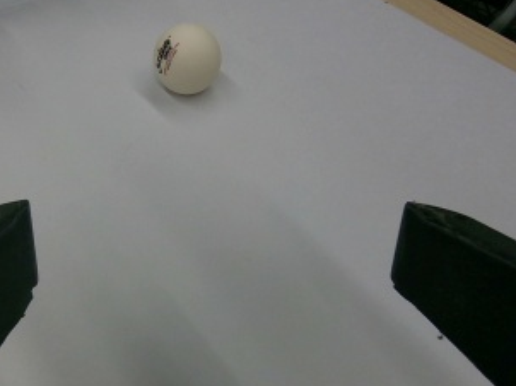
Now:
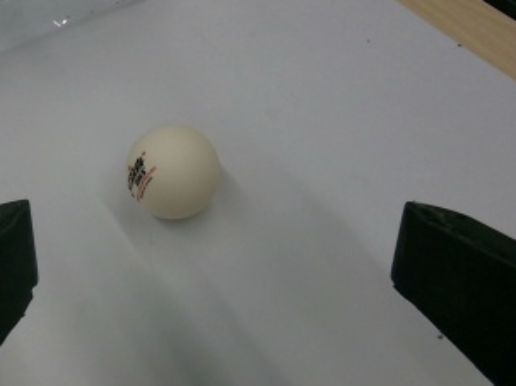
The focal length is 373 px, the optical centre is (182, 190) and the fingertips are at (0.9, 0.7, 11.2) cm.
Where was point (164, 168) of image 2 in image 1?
[185, 45]
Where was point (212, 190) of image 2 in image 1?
[213, 78]
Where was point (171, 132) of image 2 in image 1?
[188, 25]
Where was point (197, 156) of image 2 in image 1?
[206, 39]
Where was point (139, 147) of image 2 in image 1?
[166, 33]
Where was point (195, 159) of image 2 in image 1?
[205, 40]
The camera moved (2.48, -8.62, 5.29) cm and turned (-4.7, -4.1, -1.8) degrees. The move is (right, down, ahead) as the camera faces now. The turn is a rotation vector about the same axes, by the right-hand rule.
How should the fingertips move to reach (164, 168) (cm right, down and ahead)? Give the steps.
In image 1: (185, 45)
Lens distortion: small
Without the rotation = (185, 45) rotated by (4.7, 4.1, 1.8) degrees = (218, 9)
Parallax in y = 9 - 168 = -159 px
Pixels from centre = 9 - 190 = -181 px
Depth = (focal length * move down - pixels from centre * move ahead) / parallax = (373 * (-8.62) - (-181) * 5.29) / (-159) = (-3215.26 - (-957.49)) / (-159) = -2257.77 / (-159) = 14.2 cm
Right of the camera = (x - centre x) * depth / focal length = (164 - 182) * 14.2 / 373 = -0.7 cm
Down from the camera = (y - centre y) * depth / focal length = (168 - 190) * 14.2 / 373 = -0.8 cm
From the fingertips = (right, down, depth) - fingertips = (-0.7, -0.8, 14.2) - (0.9, 0.7, 11.2) = (-1.6, -1.5, 3.0) cm
Between the fingers? no
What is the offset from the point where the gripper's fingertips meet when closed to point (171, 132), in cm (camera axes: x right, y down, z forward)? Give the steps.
In image 1: (188, 25)
Lens distortion: small
Without the rotation = (188, 25) rotated by (4.7, 4.1, 1.8) degrees = (222, -13)
Parallax in y = -13 - 132 = -145 px
Pixels from centre = -13 - 190 = -203 px
Depth = (focal length * move down - pixels from centre * move ahead) / parallax = (373 * (-8.62) - (-203) * 5.29) / (-145) = (-3215.26 - (-1073.87)) / (-145) = -2141.39 / (-145) = 14.8 cm
Right of the camera = (x - centre x) * depth / focal length = (171 - 182) * 14.8 / 373 = -0.4 cm
Down from the camera = (y - centre y) * depth / focal length = (132 - 190) * 14.8 / 373 = -2.3 cm
From the fingertips = (right, down, depth) - fingertips = (-0.4, -2.3, 14.8) - (0.9, 0.7, 11.2) = (-1.3, -3.0, 3.6) cm
Between the fingers? no
